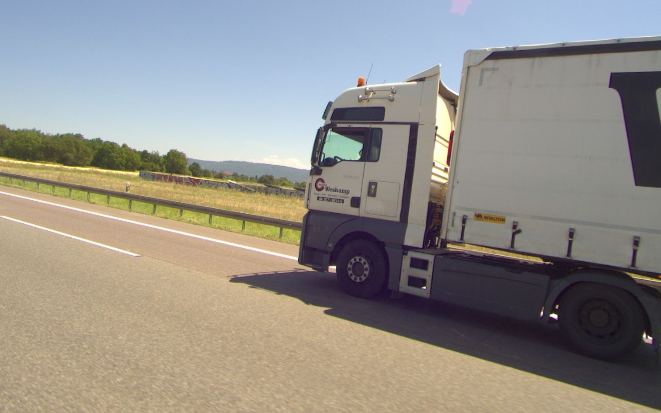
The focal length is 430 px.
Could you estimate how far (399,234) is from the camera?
703cm

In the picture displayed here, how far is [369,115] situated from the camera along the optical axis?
7.60 metres

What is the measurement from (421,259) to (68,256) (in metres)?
6.14

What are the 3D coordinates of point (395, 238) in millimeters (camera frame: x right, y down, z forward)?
(1080, 504, 7083)

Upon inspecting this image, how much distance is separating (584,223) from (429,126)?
8.69 ft

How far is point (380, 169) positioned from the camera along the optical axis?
7327mm

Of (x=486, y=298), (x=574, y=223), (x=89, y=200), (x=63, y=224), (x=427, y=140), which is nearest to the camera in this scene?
(x=574, y=223)

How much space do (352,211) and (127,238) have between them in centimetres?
675

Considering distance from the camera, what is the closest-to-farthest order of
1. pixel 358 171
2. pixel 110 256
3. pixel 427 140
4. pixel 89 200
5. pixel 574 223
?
pixel 574 223
pixel 427 140
pixel 358 171
pixel 110 256
pixel 89 200

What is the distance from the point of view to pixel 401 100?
713 centimetres

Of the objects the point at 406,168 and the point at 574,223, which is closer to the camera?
the point at 574,223

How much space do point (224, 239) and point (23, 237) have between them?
5842mm

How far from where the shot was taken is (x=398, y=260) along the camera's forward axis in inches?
278

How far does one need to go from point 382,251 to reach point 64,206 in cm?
1672

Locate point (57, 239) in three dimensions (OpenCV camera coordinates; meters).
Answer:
(-5.87, 0.68, 9.56)

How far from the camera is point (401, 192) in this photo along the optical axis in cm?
711

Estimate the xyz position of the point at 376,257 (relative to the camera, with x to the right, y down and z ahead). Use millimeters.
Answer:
(834, 874, 7672)

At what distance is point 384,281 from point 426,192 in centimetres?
157

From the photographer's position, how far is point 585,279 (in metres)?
6.10

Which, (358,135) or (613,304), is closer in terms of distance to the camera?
(613,304)

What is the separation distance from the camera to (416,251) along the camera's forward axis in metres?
6.93

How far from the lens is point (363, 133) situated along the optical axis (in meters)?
7.42

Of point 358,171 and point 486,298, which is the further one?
point 358,171
